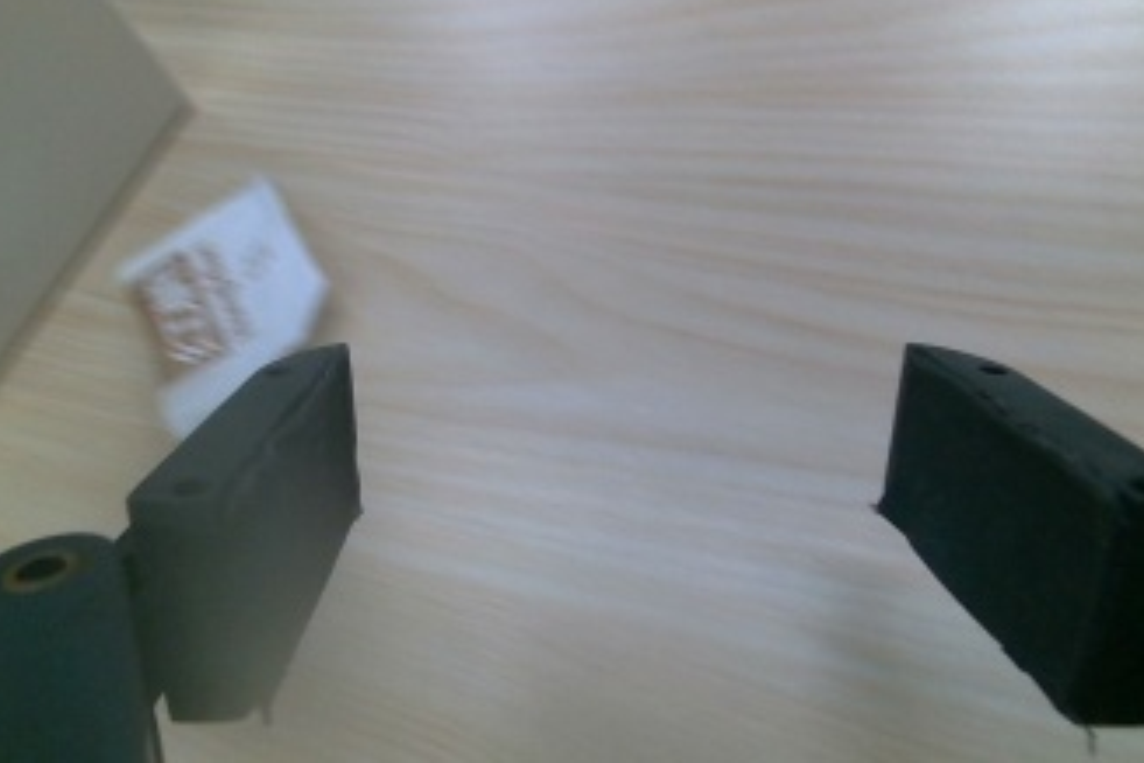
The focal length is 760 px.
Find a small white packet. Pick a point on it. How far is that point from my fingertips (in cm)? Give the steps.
Where the fingertips would meet: pixel (615, 386), depth ≈ 11.2 cm
Small white packet: pixel (225, 295), depth ≈ 20.0 cm
Forward = object depth − fingertip depth = 20.0 − 11.2 = 8.8 cm
Right of the fingertips ≈ -9.6 cm
Down from the fingertips ≈ -1.9 cm
Total distance = √(forward² + right² + down²) = √(8.8² + (-9.6)² + (-1.9)²) = 13.2 cm
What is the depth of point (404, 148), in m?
0.221
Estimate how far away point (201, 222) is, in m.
0.219
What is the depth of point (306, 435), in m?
0.084
